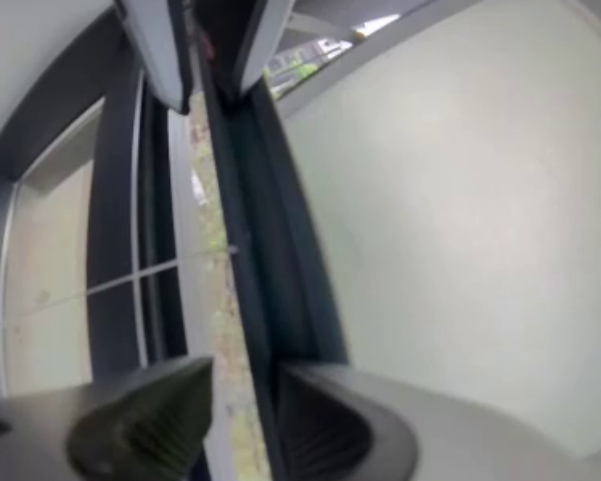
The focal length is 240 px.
larger camera distance the surface at (286, 76) or the surface at (307, 411) = surface at (286, 76)
deeper object, the surface at (270, 179) vs the surface at (97, 115) = surface at (97, 115)
excess range of the surface at (360, 240) relative to the surface at (143, 37) (mm) = 339
distance camera to the surface at (447, 180) (mm) = 359
the surface at (97, 115) to the surface at (286, 76) dist (mm) = 425
point-to-point distance the surface at (270, 179)–the surface at (447, 180) (mm) = 343
